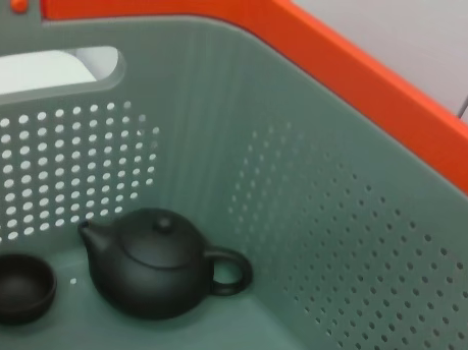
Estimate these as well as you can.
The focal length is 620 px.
1. Would you mind estimating how wide the dark clay teapot is?
9.2 centimetres
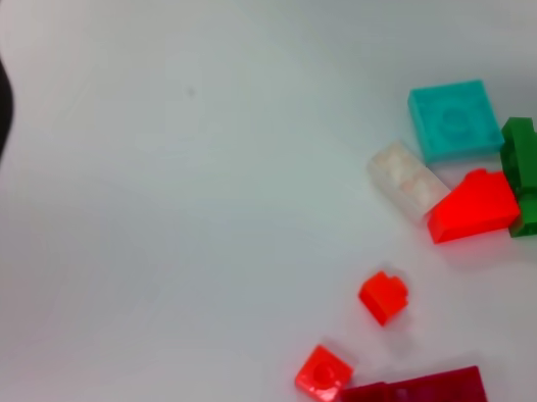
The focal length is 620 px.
2. Would you mind estimating how wide the blue block at <453, 116> is?
3.3 centimetres
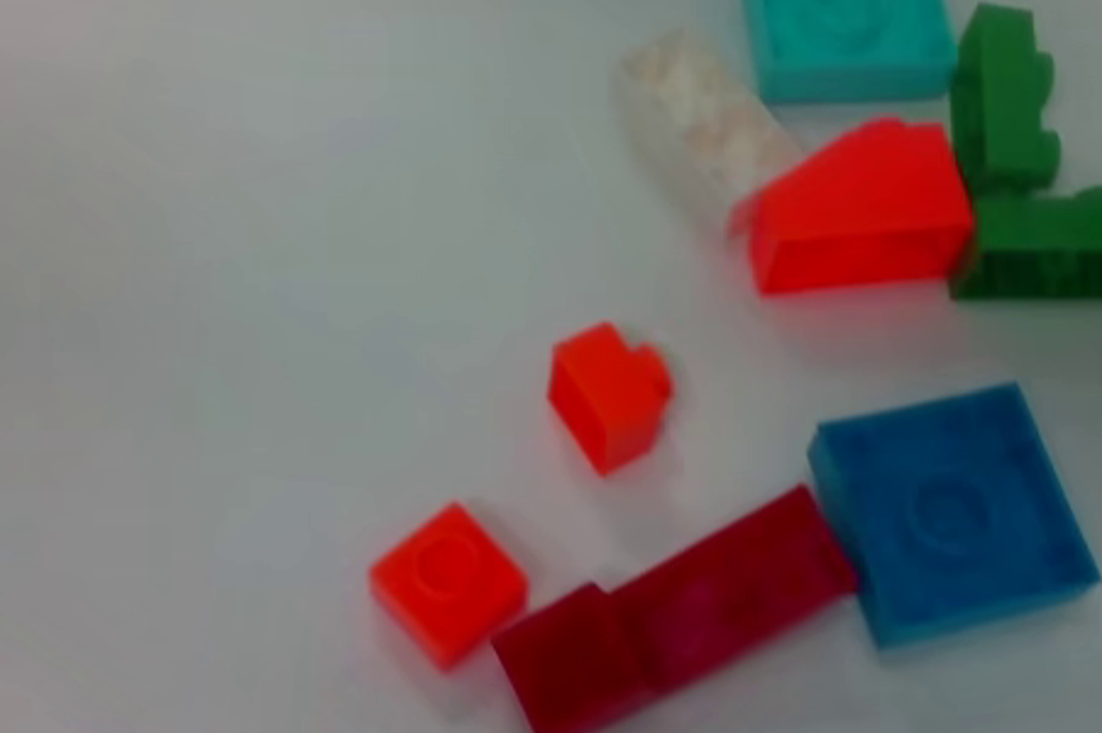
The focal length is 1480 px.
3. Would you mind estimating how wide the dark red block at <572, 665> is?
1.5 centimetres
